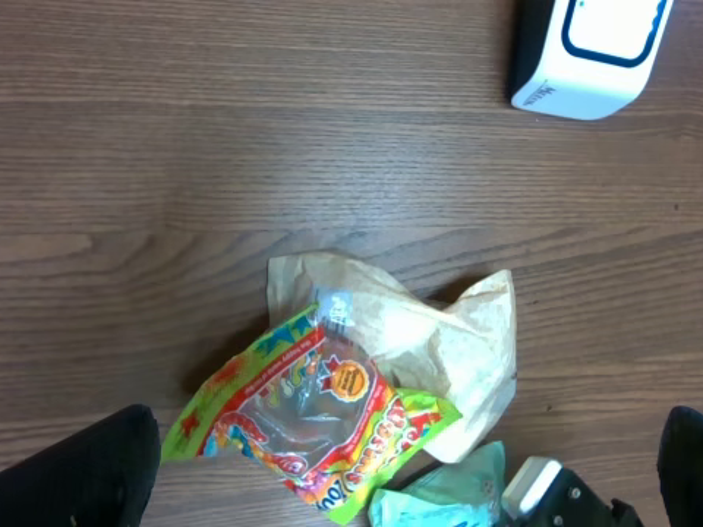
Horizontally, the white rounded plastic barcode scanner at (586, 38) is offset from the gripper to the right.
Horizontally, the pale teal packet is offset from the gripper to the right.
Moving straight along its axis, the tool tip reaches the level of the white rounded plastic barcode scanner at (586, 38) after 29.3 cm.
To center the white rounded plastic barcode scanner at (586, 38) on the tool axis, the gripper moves 12.8 cm right and 6.9 cm up.
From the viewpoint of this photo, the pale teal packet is 36.9 cm away.
